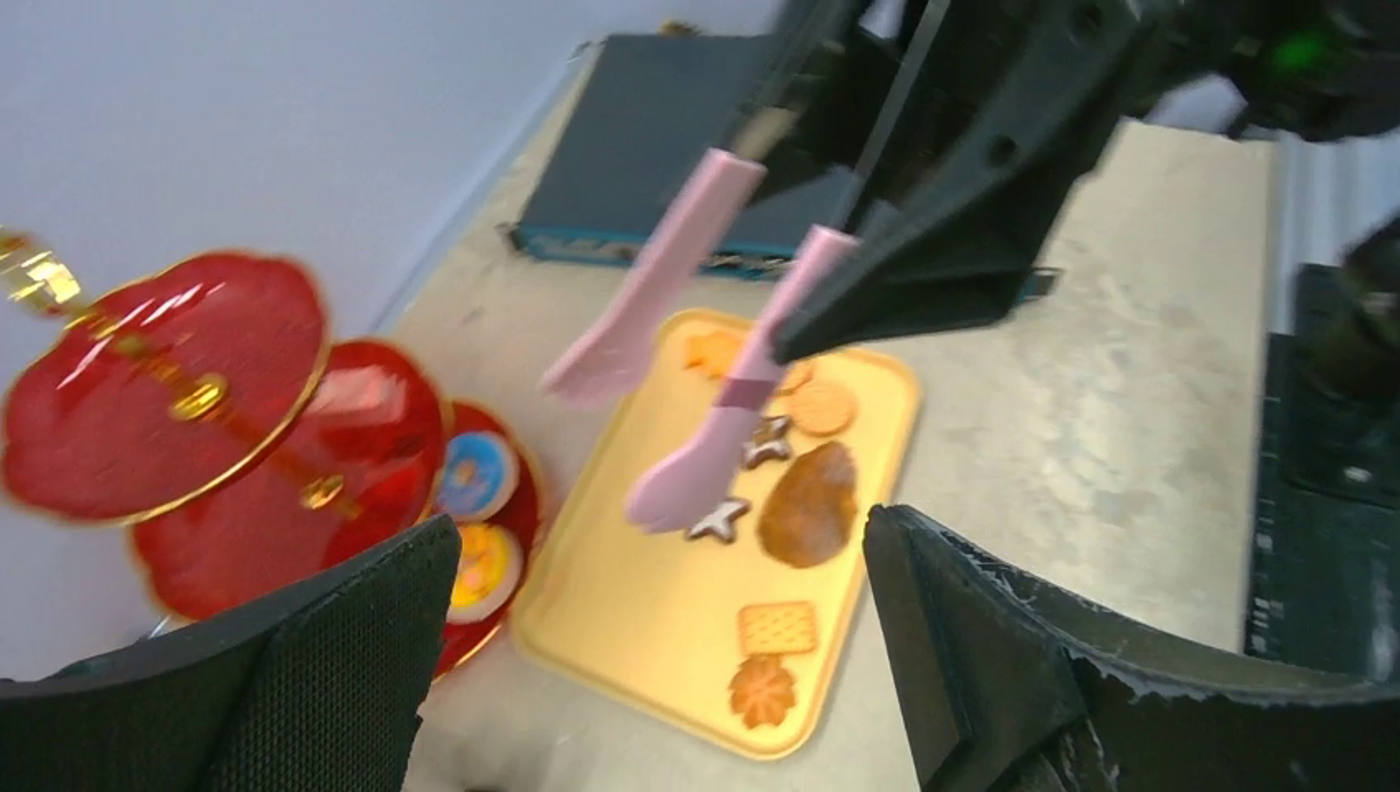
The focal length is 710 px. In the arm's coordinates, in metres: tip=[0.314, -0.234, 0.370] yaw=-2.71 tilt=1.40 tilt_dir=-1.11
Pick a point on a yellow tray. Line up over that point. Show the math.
Yellow tray: pixel (629, 601)
Spot straight below the gripper: (781, 740)
Offset right in the picture ≈ -0.101 m
Offset up in the picture ≈ 0.091 m
Picture right, in the arm's axes = (cos(yaw), sin(yaw)) = (cos(-2.71), sin(-2.71)) = (-0.908, -0.418)
Picture up, in the arm's axes = (-sin(yaw), cos(yaw)) = (0.418, -0.908)
Move = offset right × picture right + offset up × picture up = -0.101 × (-0.908, -0.418) + 0.091 × (0.418, -0.908) = (0.130, -0.040) m
New position = tip + move = (0.314, -0.234) + (0.130, -0.040) = (0.444, -0.274) m
Length of the move = √(0.130² + (-0.040)²) = 0.136 m
Lined up before moving (within 0.02 m)? 0.136 ≥ 0.02, so no
